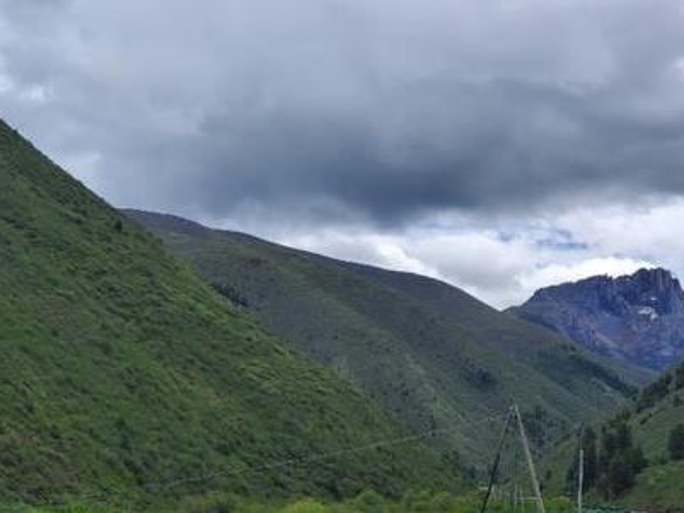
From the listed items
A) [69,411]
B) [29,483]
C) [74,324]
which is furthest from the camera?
[74,324]

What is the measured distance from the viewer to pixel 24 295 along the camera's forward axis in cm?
7087

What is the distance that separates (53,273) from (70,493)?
90.3ft

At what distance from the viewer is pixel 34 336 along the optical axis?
6643 cm

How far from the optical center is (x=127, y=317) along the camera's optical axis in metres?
79.5

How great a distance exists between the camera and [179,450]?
65.5 meters

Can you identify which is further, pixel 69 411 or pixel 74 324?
pixel 74 324

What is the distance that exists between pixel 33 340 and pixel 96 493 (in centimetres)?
1419

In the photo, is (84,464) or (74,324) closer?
(84,464)

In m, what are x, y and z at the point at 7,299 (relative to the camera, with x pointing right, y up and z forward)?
(-19.25, -2.46, 68.49)

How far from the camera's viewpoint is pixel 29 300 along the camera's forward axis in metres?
70.7

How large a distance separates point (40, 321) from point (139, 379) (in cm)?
679

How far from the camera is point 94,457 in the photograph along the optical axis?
5785cm

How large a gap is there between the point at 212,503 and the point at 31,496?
799cm

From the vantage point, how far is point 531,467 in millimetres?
54353

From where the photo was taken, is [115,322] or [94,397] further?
[115,322]

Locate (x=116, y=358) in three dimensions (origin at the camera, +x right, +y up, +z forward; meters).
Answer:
(-13.52, -6.15, 71.62)

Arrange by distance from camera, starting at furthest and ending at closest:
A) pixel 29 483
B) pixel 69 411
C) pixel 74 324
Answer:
pixel 74 324
pixel 69 411
pixel 29 483

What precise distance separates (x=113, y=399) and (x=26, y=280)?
11.9m

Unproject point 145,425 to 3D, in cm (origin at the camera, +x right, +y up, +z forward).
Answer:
(-1077, -927, 6552)

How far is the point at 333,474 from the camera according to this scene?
75.7 meters

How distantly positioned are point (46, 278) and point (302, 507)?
1382 inches

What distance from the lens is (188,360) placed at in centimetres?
7948
